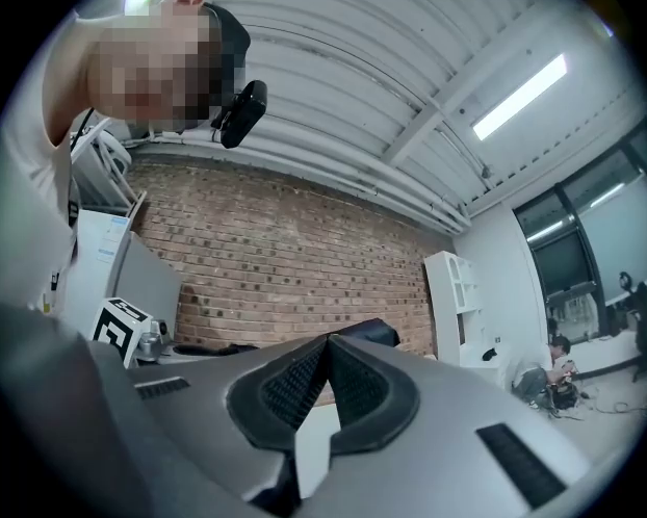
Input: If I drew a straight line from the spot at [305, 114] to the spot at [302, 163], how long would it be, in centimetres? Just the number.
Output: 50.1
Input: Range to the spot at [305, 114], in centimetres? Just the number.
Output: 111.0
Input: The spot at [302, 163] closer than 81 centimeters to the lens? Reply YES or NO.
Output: NO
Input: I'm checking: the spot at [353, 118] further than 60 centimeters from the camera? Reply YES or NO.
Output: YES
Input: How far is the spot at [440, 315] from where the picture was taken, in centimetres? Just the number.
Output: 129.4
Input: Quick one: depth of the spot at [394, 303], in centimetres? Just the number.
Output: 129.3
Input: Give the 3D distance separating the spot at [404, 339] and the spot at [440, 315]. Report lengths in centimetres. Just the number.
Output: 48.9
